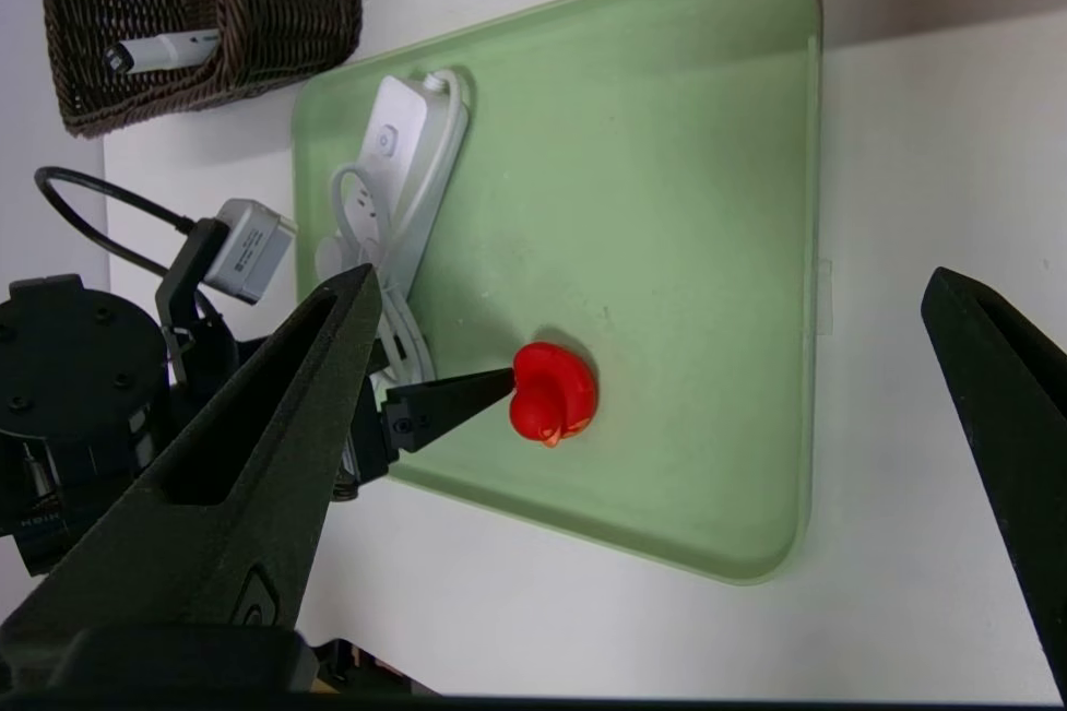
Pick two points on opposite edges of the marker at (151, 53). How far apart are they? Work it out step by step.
True size ≈ 6.1 cm
Edge pixels: (104, 59), (218, 46)
Size in the image = √((218 − 104)² + (59 − 46)²) = 115 px
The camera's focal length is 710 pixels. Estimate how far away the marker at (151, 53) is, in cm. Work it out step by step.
Depth = focal length × true size / size in the image = 710 × 6.1 / 115 = 37.7 cm
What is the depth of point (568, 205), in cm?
36.4
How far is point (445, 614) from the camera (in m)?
0.448
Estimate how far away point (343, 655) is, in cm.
54.2
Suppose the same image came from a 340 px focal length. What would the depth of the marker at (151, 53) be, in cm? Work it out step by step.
Depth = focal length × true size / size in the image = 340 × 6.1 / 115 = 18.0 cm
